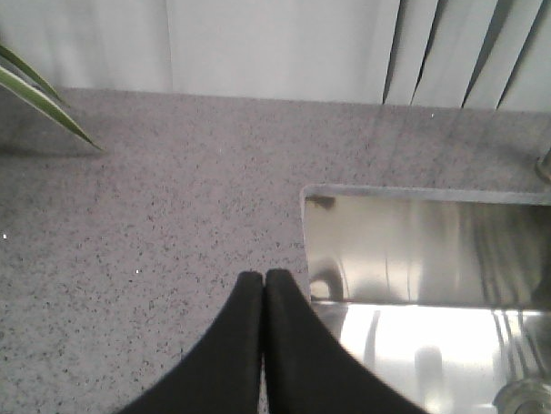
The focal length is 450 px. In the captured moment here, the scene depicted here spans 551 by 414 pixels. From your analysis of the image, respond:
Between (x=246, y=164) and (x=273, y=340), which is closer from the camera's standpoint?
(x=273, y=340)

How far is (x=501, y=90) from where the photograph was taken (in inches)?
23.30

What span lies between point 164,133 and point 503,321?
1.659 feet

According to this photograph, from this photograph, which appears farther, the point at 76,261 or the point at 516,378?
the point at 516,378

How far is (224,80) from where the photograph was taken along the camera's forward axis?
570 millimetres

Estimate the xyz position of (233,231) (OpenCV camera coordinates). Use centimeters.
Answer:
(-3.9, 2.2, 40.8)

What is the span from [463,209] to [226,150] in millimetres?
269

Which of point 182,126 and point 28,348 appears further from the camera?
point 182,126

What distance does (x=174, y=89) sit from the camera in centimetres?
57.5

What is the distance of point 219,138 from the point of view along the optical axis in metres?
0.511

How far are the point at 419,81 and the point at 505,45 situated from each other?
103 mm

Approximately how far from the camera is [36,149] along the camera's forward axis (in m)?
0.471

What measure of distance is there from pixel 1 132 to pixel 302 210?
1.125ft

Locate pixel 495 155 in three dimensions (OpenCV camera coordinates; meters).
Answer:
(0.257, -0.061, 0.534)

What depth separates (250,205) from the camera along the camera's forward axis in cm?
43.4

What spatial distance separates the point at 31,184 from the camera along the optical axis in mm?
433

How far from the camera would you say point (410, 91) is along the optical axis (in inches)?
23.26
